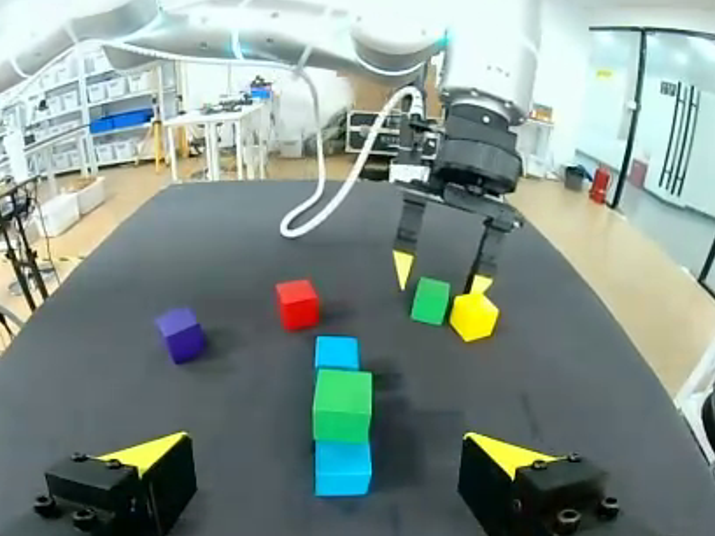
Query: If the image were rotated 180 degrees, which side of the purple cube near (183, 335) would the light-blue cube near (335, 352) be on, left or right?
Result: left
Query: If a radar at the camera scanned the scene, which of the red cube near (297, 295) or the green cube near (342, 393) would give the longer echo delay?
Result: the red cube
Query: To put the purple cube near (183, 335) at the image centre by turning the camera, should the camera turn left or right?
Result: left
Query: Pulled directly away from the camera, would the red cube near (297, 295) lead the way ahead of the green cube near (342, 393)?
Result: yes
Query: Suppose the robot picks up the yellow cube near (475, 314), then the green cube near (342, 393). Which way does its hand move between the picks, right or left?
Result: left
Query: Starting your eye at the red cube near (297, 295) in the image and moving it to the yellow cube near (475, 314), does your gaze move left or right?
Result: right
